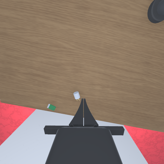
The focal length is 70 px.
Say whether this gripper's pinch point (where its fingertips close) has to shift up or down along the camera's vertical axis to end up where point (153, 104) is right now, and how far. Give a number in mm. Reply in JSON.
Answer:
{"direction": "down", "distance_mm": 93}

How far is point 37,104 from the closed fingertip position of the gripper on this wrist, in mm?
387

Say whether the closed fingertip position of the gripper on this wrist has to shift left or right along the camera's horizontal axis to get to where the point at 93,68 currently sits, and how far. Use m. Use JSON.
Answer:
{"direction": "right", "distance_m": 0.059}

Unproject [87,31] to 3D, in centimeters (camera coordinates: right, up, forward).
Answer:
(2.6, 23.5, 31.4)

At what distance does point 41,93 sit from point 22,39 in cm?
28.7

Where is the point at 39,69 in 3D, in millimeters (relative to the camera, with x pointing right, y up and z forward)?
(-233, 66, 368)

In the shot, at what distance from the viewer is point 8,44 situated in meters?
0.334

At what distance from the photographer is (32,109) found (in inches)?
54.55

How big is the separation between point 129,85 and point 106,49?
236 mm

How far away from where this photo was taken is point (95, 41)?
12.80 inches

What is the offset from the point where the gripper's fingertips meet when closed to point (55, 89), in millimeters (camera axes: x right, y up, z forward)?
(-162, 5, 213)

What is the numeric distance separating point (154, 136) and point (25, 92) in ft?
8.434

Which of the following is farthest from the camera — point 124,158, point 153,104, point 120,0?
point 124,158

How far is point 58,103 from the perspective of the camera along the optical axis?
428 millimetres

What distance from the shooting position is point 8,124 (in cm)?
151.7

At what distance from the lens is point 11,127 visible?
1.538 m

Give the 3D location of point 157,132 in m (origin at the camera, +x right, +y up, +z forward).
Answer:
(1.686, -1.142, 1.519)

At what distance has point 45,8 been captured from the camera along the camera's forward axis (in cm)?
29.3

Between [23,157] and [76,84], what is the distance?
638 mm

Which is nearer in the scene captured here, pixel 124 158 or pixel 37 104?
pixel 37 104

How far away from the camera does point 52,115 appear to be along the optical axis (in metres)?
0.843

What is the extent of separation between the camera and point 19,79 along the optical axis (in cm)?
38.6

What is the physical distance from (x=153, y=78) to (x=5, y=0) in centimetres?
79.1

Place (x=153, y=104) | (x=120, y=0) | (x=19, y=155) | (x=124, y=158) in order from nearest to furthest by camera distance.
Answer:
(x=120, y=0)
(x=153, y=104)
(x=19, y=155)
(x=124, y=158)

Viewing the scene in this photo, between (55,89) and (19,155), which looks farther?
(19,155)

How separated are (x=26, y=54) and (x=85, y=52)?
0.300 meters
